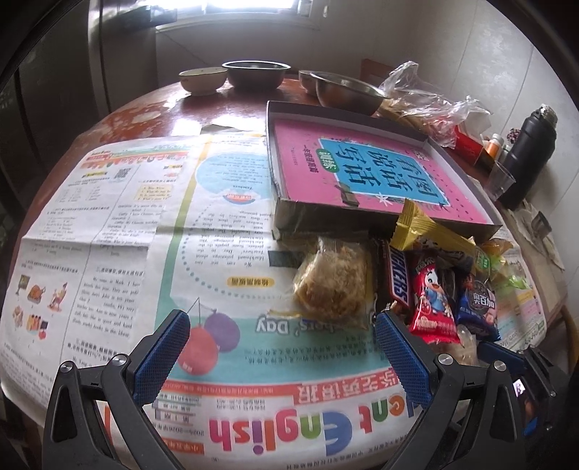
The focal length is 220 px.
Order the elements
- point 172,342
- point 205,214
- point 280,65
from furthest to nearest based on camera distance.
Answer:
1. point 280,65
2. point 205,214
3. point 172,342

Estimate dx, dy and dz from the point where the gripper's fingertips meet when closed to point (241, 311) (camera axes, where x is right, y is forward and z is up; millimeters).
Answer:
(-28, 7, -6)

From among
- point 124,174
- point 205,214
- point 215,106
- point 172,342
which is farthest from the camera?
point 215,106

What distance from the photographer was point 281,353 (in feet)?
0.409

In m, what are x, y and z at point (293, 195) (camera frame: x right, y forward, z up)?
(0.007, 0.192, 0.046)

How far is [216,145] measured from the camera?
9.67 inches

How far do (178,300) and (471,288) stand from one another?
23.5 cm

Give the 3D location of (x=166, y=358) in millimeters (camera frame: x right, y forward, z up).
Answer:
(-52, 80, -49)

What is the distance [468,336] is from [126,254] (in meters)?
0.264

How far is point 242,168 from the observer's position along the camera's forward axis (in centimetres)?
22.4

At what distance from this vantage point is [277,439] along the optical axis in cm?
9.1

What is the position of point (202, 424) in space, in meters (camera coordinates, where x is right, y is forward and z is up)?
(-0.047, 0.090, -0.099)

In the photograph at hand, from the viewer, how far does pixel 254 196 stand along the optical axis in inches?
7.87

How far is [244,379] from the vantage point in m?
0.112

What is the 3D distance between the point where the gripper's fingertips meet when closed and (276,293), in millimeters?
18

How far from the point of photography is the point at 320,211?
149 millimetres

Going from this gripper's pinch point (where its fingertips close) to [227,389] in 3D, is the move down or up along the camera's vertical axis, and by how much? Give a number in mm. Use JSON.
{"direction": "down", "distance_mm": 46}

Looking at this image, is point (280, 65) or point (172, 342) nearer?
point (172, 342)

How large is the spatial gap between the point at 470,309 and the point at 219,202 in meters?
0.236

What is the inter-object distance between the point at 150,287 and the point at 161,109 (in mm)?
403

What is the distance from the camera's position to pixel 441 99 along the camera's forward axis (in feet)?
1.077

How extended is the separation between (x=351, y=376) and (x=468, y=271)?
14.8 centimetres

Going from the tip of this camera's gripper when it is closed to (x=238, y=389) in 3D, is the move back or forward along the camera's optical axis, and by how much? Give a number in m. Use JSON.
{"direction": "back", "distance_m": 0.023}

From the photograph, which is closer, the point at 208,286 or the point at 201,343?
the point at 201,343

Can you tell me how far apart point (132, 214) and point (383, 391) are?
247 mm

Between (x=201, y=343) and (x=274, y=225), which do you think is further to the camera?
(x=274, y=225)

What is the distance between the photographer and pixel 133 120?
0.996ft
